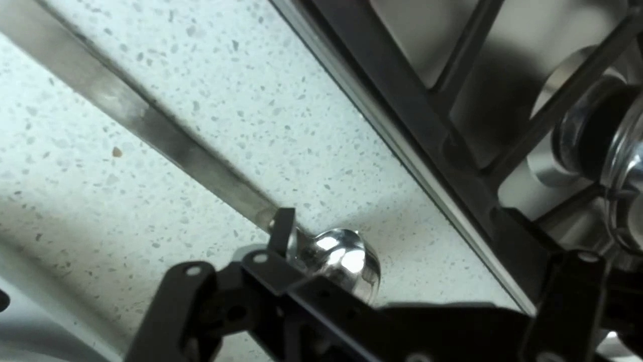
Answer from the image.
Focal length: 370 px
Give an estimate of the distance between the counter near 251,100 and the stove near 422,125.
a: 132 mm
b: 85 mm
b
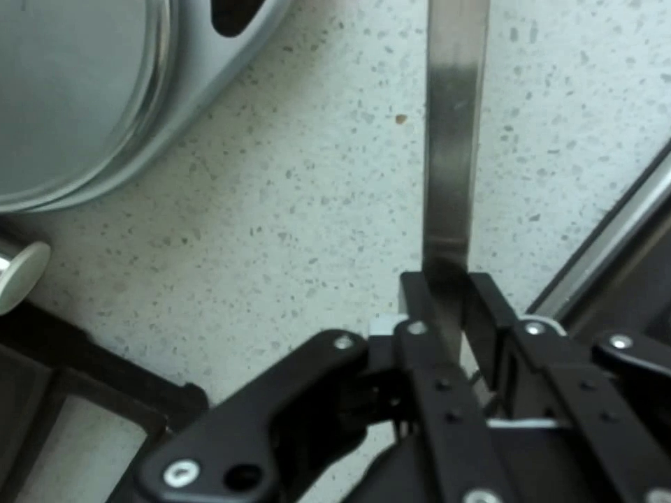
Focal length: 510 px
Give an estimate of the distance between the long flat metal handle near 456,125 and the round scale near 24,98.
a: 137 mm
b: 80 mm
a
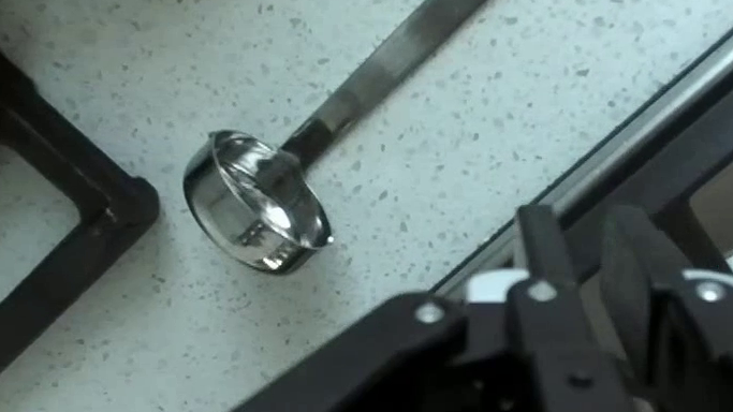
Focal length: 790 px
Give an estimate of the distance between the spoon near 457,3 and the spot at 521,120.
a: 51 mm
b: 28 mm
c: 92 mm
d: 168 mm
a
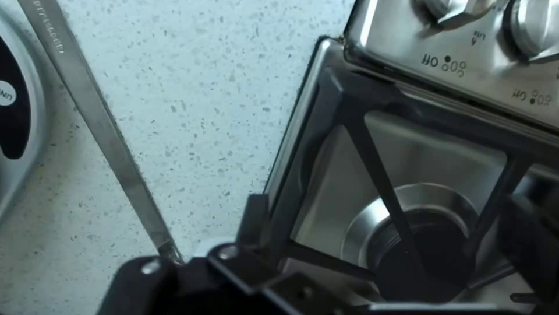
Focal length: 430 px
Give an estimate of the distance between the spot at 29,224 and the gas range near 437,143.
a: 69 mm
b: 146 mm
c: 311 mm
c
